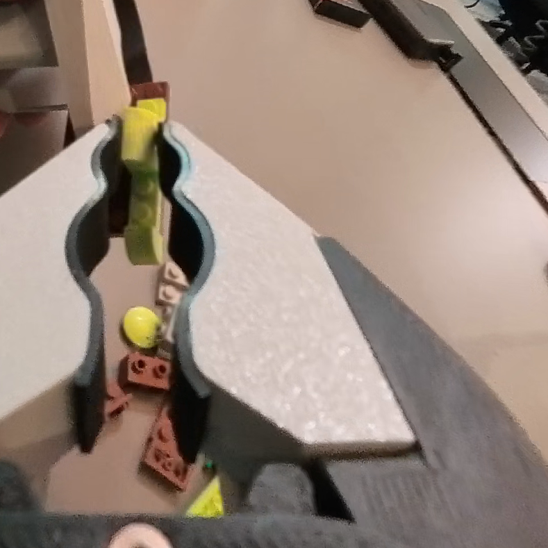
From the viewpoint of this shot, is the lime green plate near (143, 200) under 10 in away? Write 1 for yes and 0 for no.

1

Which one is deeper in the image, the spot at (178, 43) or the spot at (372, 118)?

The spot at (372, 118) is the farther one.

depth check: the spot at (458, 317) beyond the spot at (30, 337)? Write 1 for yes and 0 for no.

1

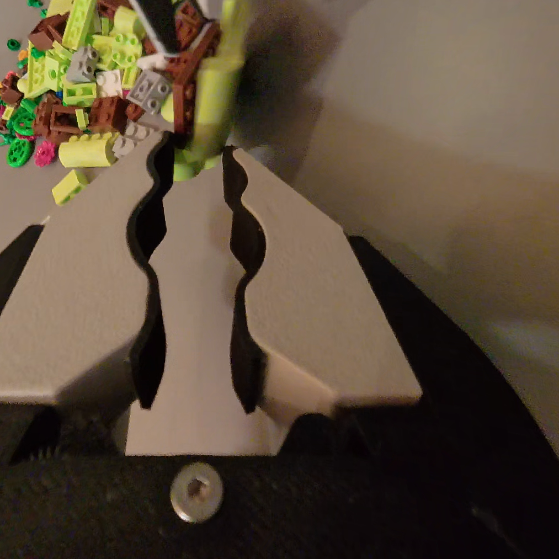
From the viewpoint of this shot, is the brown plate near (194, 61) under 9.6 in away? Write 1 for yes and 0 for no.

1

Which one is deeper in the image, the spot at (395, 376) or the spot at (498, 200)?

The spot at (498, 200) is the farther one.

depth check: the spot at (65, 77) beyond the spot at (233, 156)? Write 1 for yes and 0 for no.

1

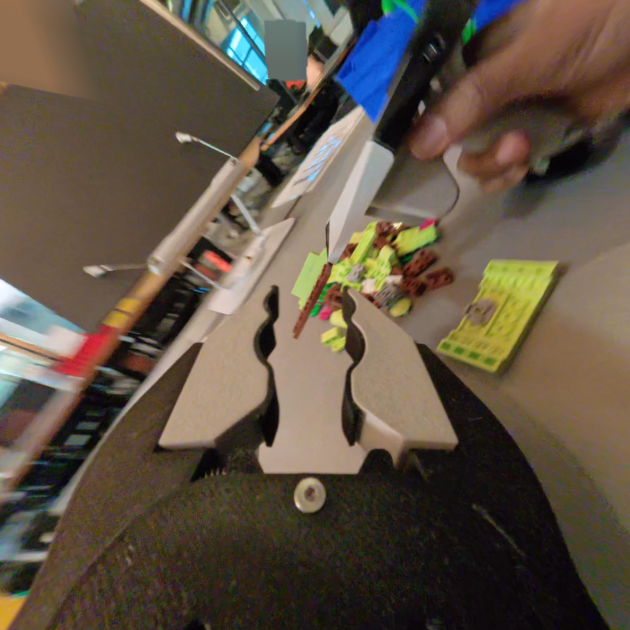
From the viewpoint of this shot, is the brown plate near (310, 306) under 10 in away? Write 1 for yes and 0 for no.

1

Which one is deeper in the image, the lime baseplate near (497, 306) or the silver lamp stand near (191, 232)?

The silver lamp stand is the farther one.

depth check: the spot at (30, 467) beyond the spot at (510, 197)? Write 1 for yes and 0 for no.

1

